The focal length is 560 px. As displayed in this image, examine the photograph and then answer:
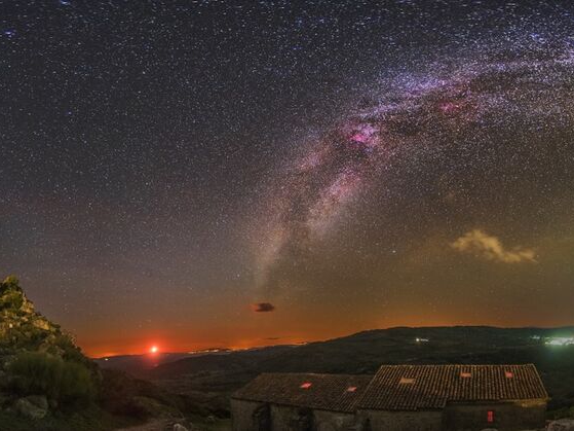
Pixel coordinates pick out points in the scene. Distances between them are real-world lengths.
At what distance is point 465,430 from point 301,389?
12.0 metres

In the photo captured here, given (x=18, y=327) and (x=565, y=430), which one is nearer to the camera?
(x=565, y=430)

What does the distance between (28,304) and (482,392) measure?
3888 centimetres

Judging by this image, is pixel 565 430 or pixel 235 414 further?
pixel 235 414

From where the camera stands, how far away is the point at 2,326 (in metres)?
40.9

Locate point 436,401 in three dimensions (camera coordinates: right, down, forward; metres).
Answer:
(8.87, 10.98, 32.73)

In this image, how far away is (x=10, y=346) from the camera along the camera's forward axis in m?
37.5

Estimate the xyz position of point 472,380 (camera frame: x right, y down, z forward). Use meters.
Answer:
(12.07, 10.65, 35.84)

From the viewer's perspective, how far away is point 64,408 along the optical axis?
2810 cm

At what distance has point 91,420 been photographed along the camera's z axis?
2937 cm

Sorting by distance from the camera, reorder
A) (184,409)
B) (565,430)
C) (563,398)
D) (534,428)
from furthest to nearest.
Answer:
(563,398), (184,409), (534,428), (565,430)

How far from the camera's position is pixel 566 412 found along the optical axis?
31137 millimetres

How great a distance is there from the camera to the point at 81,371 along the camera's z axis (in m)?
31.4

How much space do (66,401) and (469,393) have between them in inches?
897

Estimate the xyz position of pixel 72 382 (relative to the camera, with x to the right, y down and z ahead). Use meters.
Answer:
(-10.97, 8.52, 29.24)

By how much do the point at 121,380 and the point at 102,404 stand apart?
10.7 meters

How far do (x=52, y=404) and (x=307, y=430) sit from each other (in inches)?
629

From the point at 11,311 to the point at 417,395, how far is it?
33854 mm

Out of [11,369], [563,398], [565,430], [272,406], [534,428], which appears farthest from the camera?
[563,398]

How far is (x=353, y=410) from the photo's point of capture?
3423 centimetres

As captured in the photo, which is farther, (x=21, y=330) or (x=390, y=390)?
(x=21, y=330)

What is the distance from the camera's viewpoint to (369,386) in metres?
36.9

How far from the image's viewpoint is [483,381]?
35535 mm
